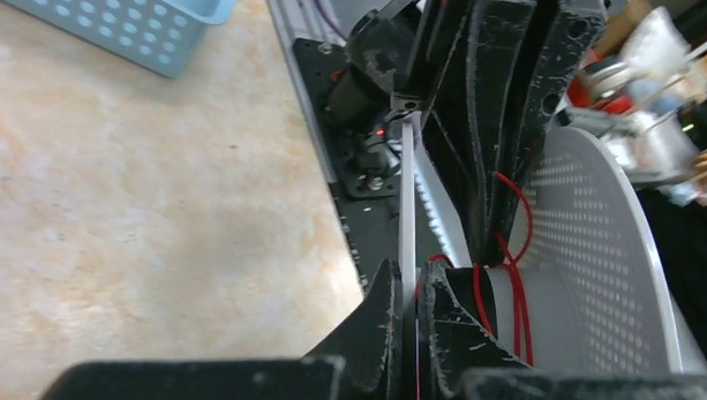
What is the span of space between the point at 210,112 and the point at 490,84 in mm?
321

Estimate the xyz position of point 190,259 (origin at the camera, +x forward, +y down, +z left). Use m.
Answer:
(0.389, 0.045, 0.120)

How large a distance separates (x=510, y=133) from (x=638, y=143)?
92.2 cm

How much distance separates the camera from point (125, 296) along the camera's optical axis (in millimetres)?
353

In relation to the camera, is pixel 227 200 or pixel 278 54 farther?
pixel 278 54

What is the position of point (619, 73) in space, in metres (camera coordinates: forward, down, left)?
(2.424, -0.656, -1.370)

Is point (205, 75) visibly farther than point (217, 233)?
Yes

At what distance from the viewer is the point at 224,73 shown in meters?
0.50

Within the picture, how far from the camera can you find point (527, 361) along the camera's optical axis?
0.547ft

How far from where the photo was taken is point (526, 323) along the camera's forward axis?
0.576 ft

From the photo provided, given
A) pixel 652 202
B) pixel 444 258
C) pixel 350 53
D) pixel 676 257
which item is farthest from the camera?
pixel 652 202

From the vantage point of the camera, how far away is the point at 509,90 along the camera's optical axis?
0.21m

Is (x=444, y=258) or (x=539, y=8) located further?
(x=444, y=258)

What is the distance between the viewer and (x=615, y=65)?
2415 millimetres

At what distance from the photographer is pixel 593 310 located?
15.2 cm

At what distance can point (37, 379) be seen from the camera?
30.6 centimetres

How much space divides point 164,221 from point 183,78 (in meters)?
0.14

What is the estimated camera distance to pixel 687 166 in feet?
3.10

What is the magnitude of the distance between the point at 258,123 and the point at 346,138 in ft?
0.30

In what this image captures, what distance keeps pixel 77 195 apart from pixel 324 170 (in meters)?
0.21

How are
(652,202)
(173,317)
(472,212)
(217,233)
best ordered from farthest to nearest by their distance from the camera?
(652,202)
(217,233)
(173,317)
(472,212)

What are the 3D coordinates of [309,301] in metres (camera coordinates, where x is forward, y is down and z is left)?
(0.425, 0.085, 0.036)

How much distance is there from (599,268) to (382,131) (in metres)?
0.41
